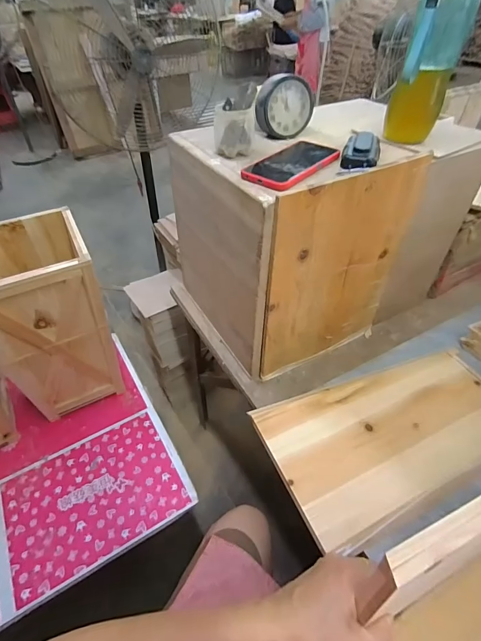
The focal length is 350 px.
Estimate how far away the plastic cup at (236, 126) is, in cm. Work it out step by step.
Edges: (226, 100), (226, 158)
Physical size: about 9.1 cm
Size in the image = 158 - 100 = 58 px
Depth = focal length * physical size / size in the image = 350 * 9.1 / 58 = 54.9 cm
